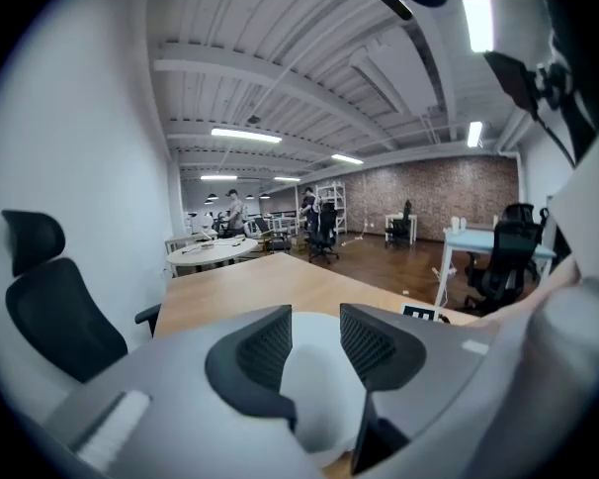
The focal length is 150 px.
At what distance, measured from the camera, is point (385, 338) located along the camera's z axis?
0.204ft

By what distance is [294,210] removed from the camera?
6.148 meters

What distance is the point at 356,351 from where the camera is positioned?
0.278 ft

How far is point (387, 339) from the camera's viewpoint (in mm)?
60

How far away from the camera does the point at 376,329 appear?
0.069m

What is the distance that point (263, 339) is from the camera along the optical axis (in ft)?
0.242

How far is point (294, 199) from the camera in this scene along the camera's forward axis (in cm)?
613.4
